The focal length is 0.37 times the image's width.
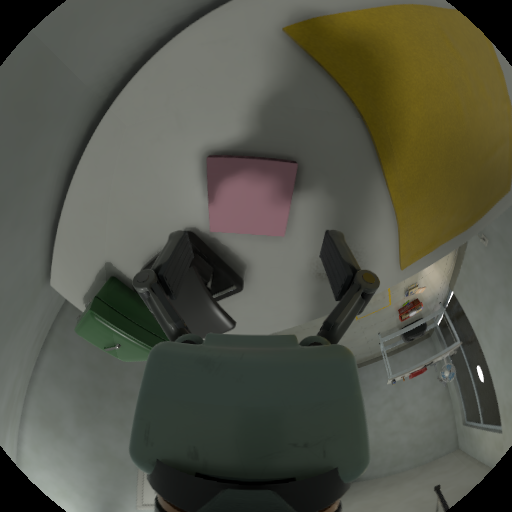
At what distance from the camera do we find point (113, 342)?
0.846 ft

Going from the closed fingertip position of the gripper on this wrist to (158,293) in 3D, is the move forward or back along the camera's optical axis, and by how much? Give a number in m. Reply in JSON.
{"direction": "back", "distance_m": 0.050}

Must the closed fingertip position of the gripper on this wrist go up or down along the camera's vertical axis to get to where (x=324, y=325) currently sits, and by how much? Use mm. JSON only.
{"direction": "down", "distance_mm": 40}

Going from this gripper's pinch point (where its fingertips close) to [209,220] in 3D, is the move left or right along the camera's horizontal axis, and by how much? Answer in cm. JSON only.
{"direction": "left", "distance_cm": 4.5}

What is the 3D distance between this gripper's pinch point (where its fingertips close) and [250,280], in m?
0.124

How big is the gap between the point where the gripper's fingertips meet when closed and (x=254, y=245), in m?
0.078

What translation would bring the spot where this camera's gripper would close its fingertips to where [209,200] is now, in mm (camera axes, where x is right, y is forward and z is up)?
(-43, 31, 41)

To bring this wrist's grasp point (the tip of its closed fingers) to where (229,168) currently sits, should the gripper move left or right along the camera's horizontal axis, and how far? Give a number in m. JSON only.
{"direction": "left", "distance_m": 0.022}

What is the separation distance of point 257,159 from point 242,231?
0.240 ft

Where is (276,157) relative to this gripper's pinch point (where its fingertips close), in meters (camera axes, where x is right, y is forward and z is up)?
(0.018, 0.014, 0.075)

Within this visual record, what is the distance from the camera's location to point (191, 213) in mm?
187

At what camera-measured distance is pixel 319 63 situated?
88 mm

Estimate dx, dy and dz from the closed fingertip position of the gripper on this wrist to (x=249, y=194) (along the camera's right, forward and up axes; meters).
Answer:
(-0.006, 0.027, 0.045)

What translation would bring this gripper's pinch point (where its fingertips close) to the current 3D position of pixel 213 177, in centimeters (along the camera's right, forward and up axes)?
(-3.6, 1.7, 5.8)

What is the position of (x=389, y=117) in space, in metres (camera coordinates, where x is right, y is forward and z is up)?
(0.119, 0.109, 0.123)

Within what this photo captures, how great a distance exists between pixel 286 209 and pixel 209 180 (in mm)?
74

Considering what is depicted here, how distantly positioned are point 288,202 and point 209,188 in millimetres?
72

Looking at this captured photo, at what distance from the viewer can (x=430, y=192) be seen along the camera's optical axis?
15.0 centimetres

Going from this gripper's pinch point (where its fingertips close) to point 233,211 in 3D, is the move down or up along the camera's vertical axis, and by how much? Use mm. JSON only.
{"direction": "up", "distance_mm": 32}

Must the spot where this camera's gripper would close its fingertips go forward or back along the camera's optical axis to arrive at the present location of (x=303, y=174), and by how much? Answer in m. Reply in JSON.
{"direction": "forward", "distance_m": 0.023}
